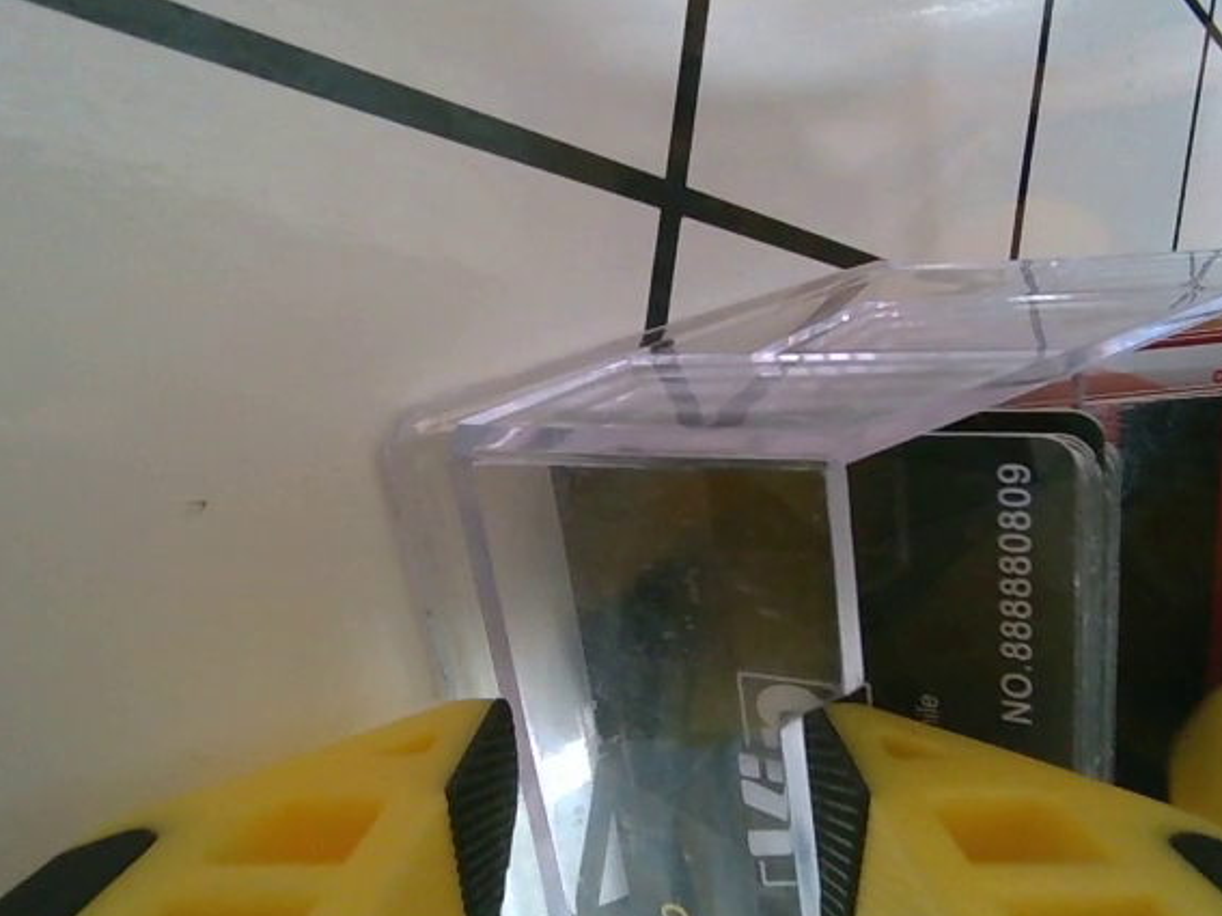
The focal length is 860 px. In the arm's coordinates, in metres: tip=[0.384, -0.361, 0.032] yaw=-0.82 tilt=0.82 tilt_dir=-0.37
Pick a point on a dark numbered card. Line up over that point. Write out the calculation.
Dark numbered card: pixel (975, 576)
Spot straight below the gripper: (597, 708)
Offset right in the picture ≈ 0.013 m
Offset up in the picture ≈ 0.022 m
Picture right, in the arm's axes = (cos(yaw), sin(yaw)) = (cos(-0.82), sin(-0.82)) = (0.682, -0.731)
Picture up, in the arm's axes = (-sin(yaw), cos(yaw)) = (0.731, 0.682)
Move = offset right × picture right + offset up × picture up = 0.013 × (0.682, -0.731) + 0.022 × (0.731, 0.682) = (0.025, 0.006) m
Goal = tip + move = (0.384, -0.361) + (0.025, 0.006) = (0.409, -0.355) m
Distance to move = √(0.025² + 0.006²) = 0.026 m
Lined up already (within 0.02 m)? 0.026 ≥ 0.02, so no
